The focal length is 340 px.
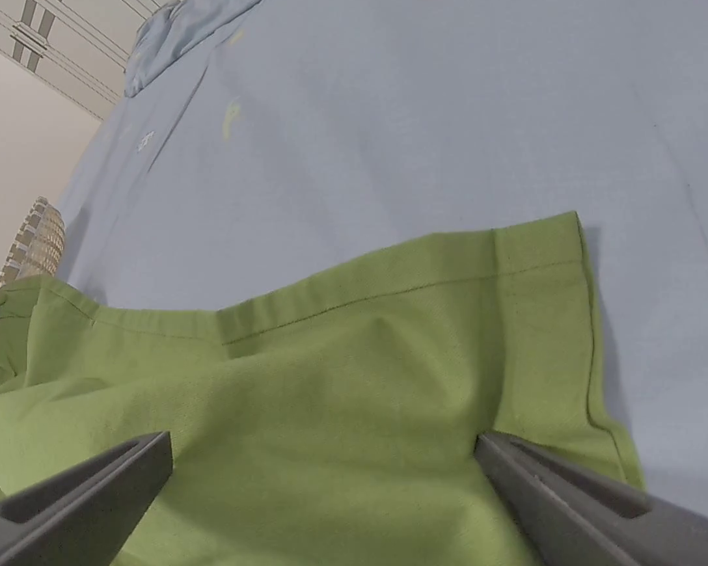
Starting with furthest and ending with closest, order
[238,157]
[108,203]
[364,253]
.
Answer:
[108,203]
[238,157]
[364,253]

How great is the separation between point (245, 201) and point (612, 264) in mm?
175

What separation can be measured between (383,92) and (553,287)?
130 mm

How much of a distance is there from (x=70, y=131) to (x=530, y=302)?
256.2cm

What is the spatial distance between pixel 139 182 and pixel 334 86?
260 millimetres

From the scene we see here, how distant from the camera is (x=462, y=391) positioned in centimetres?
9.0

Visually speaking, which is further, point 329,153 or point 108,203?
point 108,203

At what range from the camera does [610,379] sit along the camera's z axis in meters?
0.073

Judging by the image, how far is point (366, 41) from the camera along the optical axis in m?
0.193

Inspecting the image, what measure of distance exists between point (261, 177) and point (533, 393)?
6.69 inches

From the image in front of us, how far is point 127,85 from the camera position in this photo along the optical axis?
70.2 cm

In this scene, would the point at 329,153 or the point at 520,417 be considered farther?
the point at 329,153

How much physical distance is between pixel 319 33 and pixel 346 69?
0.284 ft

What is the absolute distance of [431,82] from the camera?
0.147 m

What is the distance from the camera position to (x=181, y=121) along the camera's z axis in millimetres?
325

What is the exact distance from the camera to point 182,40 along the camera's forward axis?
526 mm

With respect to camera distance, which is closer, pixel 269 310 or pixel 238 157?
pixel 269 310

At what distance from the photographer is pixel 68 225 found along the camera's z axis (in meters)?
0.484

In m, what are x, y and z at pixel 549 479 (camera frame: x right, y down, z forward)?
(0.045, 0.044, 0.065)

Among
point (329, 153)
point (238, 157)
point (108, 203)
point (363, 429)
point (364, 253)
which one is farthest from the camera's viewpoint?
point (108, 203)

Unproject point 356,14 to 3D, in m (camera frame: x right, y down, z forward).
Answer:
(0.006, -0.207, 0.219)

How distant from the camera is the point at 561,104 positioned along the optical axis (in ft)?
0.355

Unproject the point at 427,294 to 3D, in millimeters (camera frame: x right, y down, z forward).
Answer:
(22, 3, 100)
